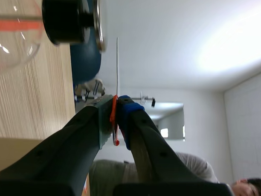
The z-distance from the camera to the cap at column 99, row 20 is 11 cm.
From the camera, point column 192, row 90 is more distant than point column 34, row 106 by 226 cm.
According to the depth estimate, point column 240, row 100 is 218 cm from the camera.
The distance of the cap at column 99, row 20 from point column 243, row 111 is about 250 cm.
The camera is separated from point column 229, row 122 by 240 cm.
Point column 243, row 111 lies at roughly 211 cm from the camera.
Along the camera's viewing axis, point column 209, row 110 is 250 cm out.
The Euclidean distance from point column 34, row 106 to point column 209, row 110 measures 259 cm.
